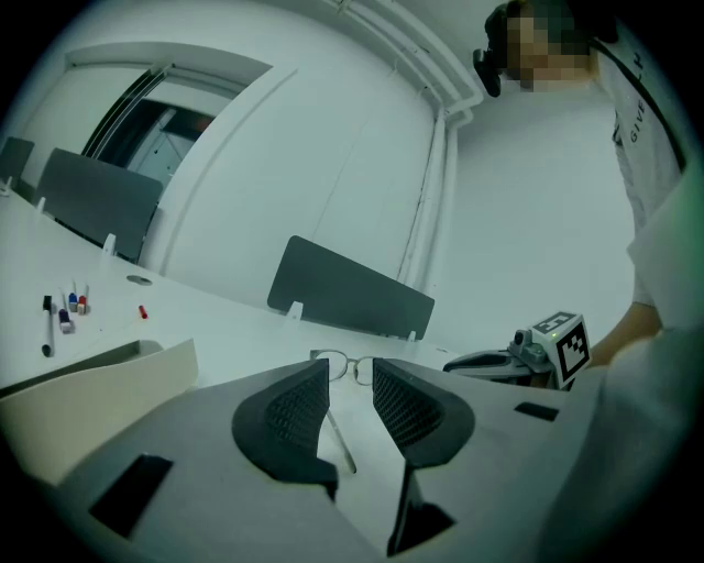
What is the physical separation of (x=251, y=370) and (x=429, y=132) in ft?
5.784

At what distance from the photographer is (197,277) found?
45.9 cm

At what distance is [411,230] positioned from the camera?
95.4 cm

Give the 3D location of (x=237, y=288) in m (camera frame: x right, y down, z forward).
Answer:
(-0.422, 0.034, 0.534)

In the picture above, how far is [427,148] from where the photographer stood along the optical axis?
39.99 inches

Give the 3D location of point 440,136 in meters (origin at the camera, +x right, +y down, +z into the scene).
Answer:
(0.720, -1.175, 1.026)

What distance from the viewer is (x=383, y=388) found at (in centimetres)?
9.7

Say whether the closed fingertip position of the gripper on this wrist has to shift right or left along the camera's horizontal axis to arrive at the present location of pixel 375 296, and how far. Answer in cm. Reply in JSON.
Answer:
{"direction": "right", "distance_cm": 8.6}

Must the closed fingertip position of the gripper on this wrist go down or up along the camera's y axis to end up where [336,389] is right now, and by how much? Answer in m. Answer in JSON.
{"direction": "down", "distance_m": 0.117}

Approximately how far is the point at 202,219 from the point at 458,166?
70.81 inches

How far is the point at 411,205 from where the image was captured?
95.0 centimetres

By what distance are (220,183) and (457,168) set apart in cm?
167.5

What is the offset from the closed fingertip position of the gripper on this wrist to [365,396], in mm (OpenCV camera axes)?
(12, 131, 120)

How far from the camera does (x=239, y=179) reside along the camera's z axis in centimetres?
49.0

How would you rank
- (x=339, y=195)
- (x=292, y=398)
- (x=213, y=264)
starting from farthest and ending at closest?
(x=339, y=195) > (x=213, y=264) > (x=292, y=398)

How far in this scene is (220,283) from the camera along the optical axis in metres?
0.503

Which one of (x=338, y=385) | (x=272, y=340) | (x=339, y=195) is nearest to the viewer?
(x=338, y=385)

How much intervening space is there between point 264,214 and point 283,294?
12.32 inches

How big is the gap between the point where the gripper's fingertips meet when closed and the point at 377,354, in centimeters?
39.6

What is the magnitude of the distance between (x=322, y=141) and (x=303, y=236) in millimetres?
472

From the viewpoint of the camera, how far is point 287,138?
1.812 ft

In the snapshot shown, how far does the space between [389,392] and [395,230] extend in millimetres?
899

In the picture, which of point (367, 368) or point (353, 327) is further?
point (353, 327)

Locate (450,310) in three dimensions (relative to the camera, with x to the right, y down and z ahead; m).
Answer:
(0.595, 0.193, 0.924)

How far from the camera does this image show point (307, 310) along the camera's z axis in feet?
1.790

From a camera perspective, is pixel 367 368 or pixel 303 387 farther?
pixel 367 368

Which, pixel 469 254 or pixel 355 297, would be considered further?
pixel 469 254
